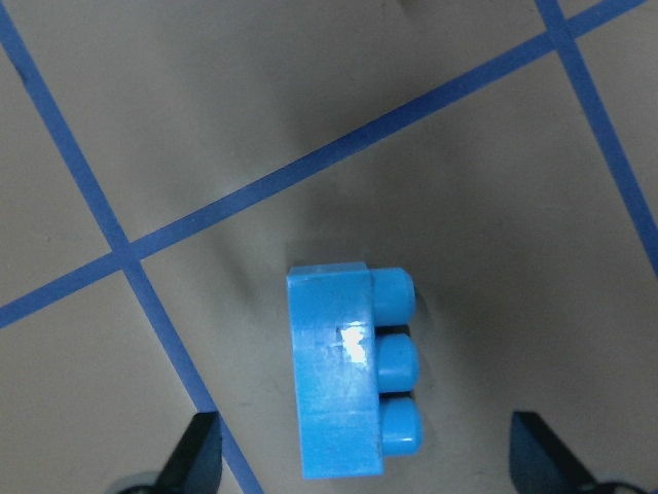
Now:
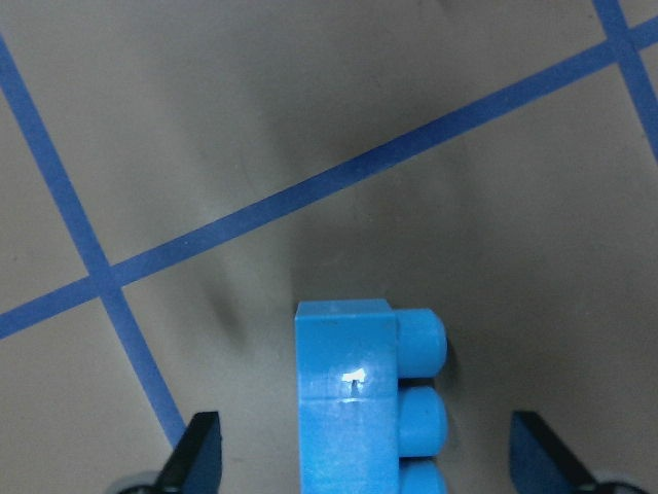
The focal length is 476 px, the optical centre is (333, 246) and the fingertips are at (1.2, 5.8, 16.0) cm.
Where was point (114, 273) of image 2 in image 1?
[133, 248]
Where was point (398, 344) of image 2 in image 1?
[373, 296]
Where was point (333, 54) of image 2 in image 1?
[312, 52]
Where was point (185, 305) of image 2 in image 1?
[195, 273]
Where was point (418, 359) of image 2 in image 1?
[391, 309]
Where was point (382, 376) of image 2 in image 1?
[361, 324]
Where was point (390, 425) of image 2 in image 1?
[369, 365]
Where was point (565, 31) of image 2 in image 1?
[510, 24]
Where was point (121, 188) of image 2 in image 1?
[136, 175]
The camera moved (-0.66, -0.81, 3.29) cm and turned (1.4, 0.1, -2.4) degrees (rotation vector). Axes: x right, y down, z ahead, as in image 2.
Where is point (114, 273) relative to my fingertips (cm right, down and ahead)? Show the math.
Match in image 1: (133, 248)
Lens distortion: small
Corrected for the turn = (133, 248) rotated by (-1.4, -0.1, 2.4) degrees = (132, 251)
Shift in y = 251 − 273 = -22 px
Pixels from centre = 251 − 246 = 5 px
Depth = (focal length × move down − pixels from centre × move ahead) ÷ shift = (476 × (-0.81) − 5 × 3.29) ÷ (-22) = (-385.56 − 16.45) ÷ (-22) = -402.01 ÷ (-22) = 18.3 cm
Right of the camera = (x − centre x) × depth ÷ focal length = (114 − 333) × 18.3 ÷ 476 = -8.4 cm
Down from the camera = (y − centre y) × depth ÷ focal length = (273 − 246) × 18.3 ÷ 476 = 1.0 cm
From the fingertips = (right, down, depth) − fingertips = (-8.4, 1.0, 18.3) − (1.2, 5.8, 16.0) = (-9.6, -4.8, 2.3) cm
Between the fingers? no
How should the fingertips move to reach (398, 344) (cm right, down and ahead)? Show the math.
Match in image 1: (373, 296)
Lens distortion: small
Corrected for the turn = (373, 296) rotated by (-1.4, -0.1, 2.4) degrees = (370, 309)
Shift in y = 309 − 344 = -35 px
Pixels from centre = 309 − 246 = 63 px
Depth = (focal length × move down − pixels from centre × move ahead) ÷ shift = (476 × (-0.81) − 63 × 3.29) ÷ (-35) = (-385.56 − 207.27) ÷ (-35) = -592.83 ÷ (-35) = 16.9 cm
Right of the camera = (x − centre x) × depth ÷ focal length = (398 − 333) × 16.9 ÷ 476 = 2.3 cm
Down from the camera = (y − centre y) × depth ÷ focal length = (344 − 246) × 16.9 ÷ 476 = 3.5 cm
From the fingertips = (right, down, depth) − fingertips = (2.3, 3.5, 16.9) − (1.2, 5.8, 16.0) = (1.1, -2.3, 0.9) cm
Between the fingers? no
